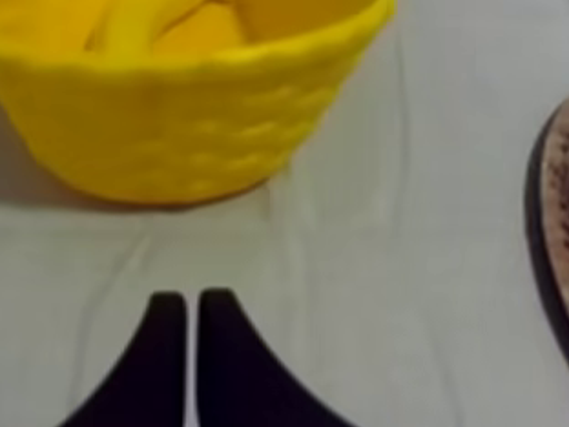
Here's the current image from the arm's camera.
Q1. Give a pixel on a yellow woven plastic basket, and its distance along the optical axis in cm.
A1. (172, 114), 28 centimeters

